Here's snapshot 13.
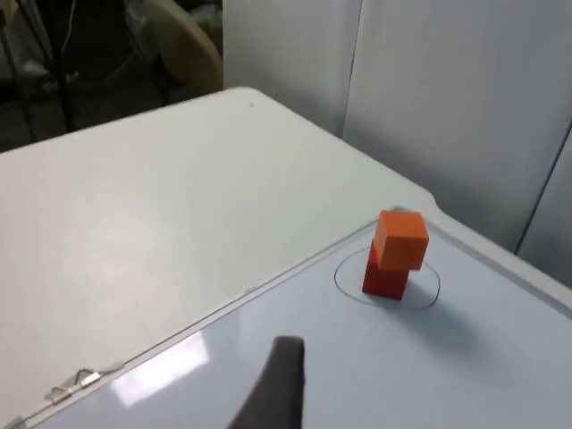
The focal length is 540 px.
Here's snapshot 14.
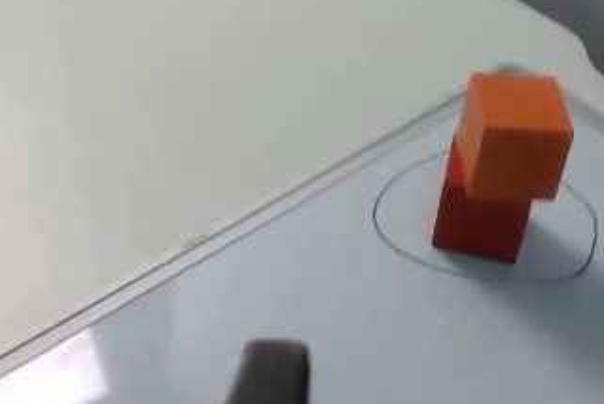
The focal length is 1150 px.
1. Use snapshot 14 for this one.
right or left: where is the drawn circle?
right
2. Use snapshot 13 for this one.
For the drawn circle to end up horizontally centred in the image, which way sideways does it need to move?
left
